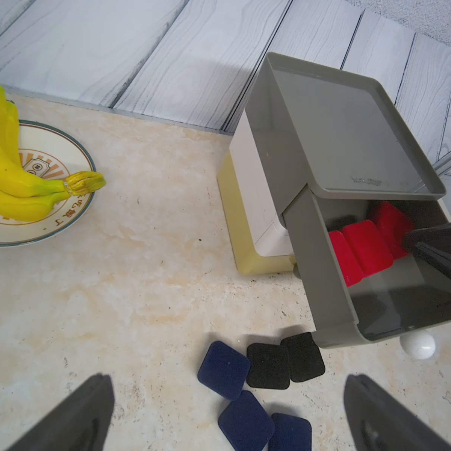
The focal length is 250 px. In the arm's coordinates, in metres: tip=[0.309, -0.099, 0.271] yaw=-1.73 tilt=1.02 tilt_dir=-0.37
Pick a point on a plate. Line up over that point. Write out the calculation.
Plate: pixel (53, 155)
Spot straight below the gripper: (152, 388)
Error right in the image ≈ -0.187 m
Error up in the image ≈ 0.288 m
Image right, in the arm's axes = (cos(yaw), sin(yaw)) = (cos(-1.73), sin(-1.73)) = (-0.159, -0.987)
Image up, in the arm's axes = (-sin(yaw), cos(yaw)) = (0.987, -0.159)
Move = error right · image right + error up · image up = -0.187 · (-0.159, -0.987) + 0.288 · (0.987, -0.159) = (0.314, 0.139) m
New position = tip + move = (0.309, -0.099) + (0.314, 0.139) = (0.623, 0.040) m
Length of the move = √(0.314² + 0.139²) = 0.343 m
Already lined up (within 0.02 m)? 0.343 ≥ 0.02, so no
